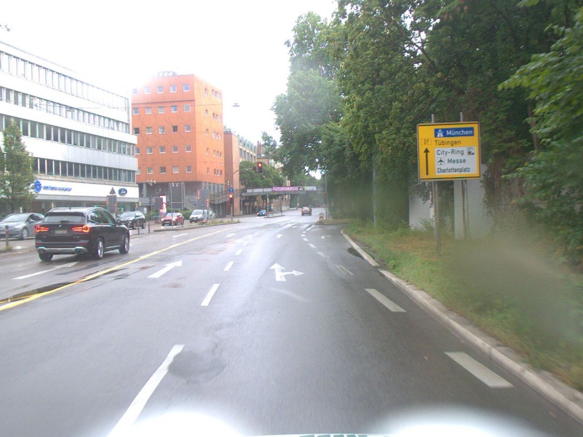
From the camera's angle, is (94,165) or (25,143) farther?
(94,165)

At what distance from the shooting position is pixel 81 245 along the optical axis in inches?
709

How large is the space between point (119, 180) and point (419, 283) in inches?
2790

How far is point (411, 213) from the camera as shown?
3321 cm

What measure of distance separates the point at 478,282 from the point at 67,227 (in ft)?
44.5

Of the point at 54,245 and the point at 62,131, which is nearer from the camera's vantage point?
the point at 54,245

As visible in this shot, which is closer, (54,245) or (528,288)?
(528,288)

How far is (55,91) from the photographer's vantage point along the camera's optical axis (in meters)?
71.4

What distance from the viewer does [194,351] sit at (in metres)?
6.67

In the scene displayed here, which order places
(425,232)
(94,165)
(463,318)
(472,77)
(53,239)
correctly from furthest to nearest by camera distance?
(94,165) > (425,232) > (472,77) > (53,239) > (463,318)

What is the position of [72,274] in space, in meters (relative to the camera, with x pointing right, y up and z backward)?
(-5.35, -1.30, -14.69)

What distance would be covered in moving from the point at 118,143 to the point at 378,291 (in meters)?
71.2

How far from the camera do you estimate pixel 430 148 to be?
16082 millimetres

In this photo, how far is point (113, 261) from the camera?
1801 cm

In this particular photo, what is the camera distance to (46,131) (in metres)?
63.5

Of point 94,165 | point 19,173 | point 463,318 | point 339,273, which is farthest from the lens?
point 94,165

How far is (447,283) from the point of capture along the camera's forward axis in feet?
36.7

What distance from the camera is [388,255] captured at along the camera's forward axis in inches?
774

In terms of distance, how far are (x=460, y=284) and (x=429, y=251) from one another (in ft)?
27.6

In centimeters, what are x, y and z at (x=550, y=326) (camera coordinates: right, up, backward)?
(273, -109, -613)

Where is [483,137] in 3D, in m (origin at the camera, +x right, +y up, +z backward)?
(5.77, 2.31, -17.58)

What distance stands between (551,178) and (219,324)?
272 inches

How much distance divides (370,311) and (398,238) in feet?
54.4
